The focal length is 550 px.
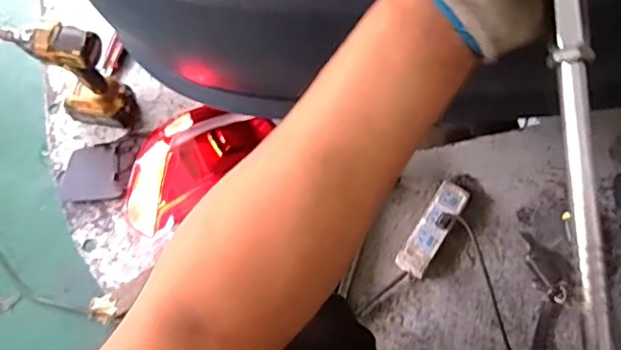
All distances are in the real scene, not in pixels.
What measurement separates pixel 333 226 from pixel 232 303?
0.072 m

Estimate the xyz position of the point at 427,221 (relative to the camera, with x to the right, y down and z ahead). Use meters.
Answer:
(0.198, 0.077, 0.927)

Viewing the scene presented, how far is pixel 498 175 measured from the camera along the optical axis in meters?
0.987

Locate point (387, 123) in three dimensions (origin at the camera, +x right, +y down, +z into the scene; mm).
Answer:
(43, -29, 310)

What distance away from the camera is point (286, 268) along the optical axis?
318 millimetres

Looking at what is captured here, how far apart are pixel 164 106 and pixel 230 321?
31.63 inches

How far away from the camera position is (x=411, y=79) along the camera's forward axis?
30.9 centimetres

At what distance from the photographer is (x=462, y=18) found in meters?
0.308

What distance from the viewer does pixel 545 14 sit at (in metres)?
0.327

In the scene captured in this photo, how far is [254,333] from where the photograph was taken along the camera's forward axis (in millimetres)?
321

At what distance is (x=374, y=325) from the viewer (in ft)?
2.928

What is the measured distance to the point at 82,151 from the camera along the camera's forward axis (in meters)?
1.019

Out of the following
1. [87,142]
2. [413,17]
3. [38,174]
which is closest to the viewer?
[413,17]

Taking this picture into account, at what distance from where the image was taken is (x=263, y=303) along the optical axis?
318 millimetres

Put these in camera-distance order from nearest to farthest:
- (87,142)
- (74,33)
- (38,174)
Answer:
(74,33) → (87,142) → (38,174)

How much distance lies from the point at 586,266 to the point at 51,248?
4.931 ft

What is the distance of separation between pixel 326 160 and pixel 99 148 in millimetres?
810

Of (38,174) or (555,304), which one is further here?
(38,174)

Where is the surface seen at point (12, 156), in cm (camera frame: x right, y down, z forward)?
(-88.2, -5.4, 163.3)

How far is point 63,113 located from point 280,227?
2.952ft

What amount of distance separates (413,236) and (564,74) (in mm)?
619

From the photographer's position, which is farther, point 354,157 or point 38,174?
point 38,174

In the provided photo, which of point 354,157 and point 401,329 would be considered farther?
point 401,329
